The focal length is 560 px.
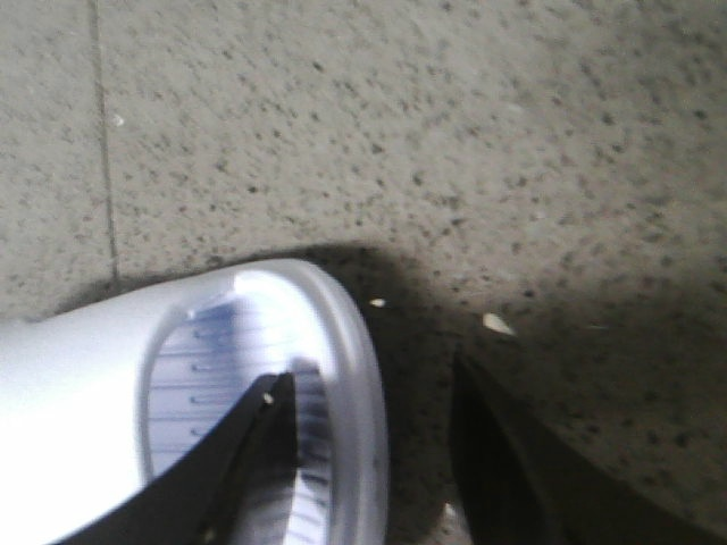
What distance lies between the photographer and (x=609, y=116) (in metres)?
0.119

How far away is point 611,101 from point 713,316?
48 millimetres

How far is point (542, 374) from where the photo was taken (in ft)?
0.397

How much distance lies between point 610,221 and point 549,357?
0.102ft

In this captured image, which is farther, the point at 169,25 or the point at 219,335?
the point at 169,25

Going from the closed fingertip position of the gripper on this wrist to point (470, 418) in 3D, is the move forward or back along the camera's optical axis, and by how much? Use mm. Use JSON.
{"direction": "back", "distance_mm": 18}

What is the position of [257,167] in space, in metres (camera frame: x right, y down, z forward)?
(-0.030, -0.027, 0.163)

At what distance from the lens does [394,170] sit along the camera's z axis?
0.465ft

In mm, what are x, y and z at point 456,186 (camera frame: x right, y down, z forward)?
(23, -17, 134)

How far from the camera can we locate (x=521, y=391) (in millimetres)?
123

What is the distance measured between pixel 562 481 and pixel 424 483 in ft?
0.211

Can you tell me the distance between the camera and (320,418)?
10.8 cm

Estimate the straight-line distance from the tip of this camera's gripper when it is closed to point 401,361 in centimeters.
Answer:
2.3

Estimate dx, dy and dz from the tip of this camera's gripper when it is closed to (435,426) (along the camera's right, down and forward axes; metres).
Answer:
(0.015, 0.007, 0.015)

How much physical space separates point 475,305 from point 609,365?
0.099 ft

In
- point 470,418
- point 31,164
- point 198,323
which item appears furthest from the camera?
point 31,164

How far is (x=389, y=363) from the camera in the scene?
0.138m

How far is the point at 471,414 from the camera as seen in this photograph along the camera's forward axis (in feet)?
0.322

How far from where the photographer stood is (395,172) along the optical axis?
141mm

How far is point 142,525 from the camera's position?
0.066 metres

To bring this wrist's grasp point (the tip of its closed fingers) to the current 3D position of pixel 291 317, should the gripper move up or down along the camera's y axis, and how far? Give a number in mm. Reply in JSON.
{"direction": "up", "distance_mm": 20}

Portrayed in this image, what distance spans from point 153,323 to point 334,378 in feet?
0.134

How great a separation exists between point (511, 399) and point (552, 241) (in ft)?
0.135

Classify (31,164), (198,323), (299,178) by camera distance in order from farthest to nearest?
1. (31,164)
2. (299,178)
3. (198,323)

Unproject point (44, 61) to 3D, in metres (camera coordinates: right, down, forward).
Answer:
(-0.120, -0.075, 0.215)

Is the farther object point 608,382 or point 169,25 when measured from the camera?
point 169,25

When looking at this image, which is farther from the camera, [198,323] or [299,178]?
[299,178]
